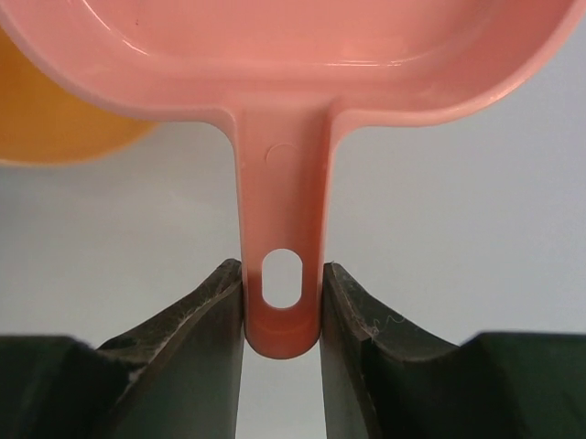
**I'm trying to tell which is farther from the camera, the spot at 40,38 or the spot at 377,223.**
the spot at 377,223

**Tell me the distance between the camera and the spot at 522,265. [inches] A rough figure will do.**
10 in

**Say the depth of the spot at 18,216. [inches] A rough figure will do.**
16 in

**Is the spot at 417,117 nearer to the point the photo was taken from than the spot at 42,321?**
yes

**In this photo, does the spot at 404,38 lie less than 10 in from the point the shot was taken from?**
yes

